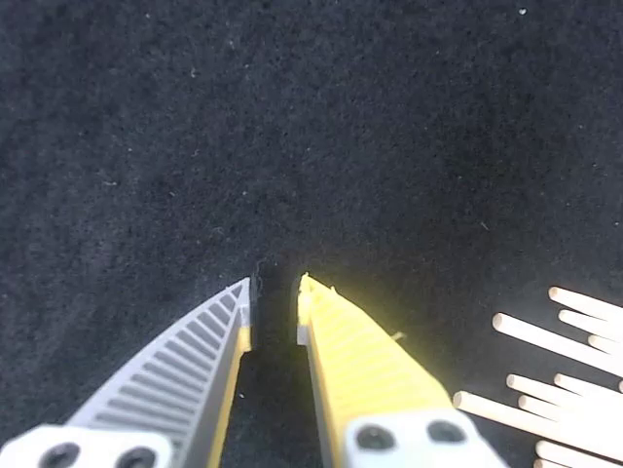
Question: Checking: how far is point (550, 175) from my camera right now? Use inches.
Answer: 5.5

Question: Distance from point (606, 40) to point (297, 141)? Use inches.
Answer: 4.1

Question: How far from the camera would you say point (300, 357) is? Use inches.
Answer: 5.3

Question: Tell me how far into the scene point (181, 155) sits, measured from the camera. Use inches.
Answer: 4.9

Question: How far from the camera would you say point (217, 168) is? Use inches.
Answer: 5.0

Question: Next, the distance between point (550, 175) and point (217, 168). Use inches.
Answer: 4.1

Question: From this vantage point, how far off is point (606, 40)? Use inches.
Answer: 5.5

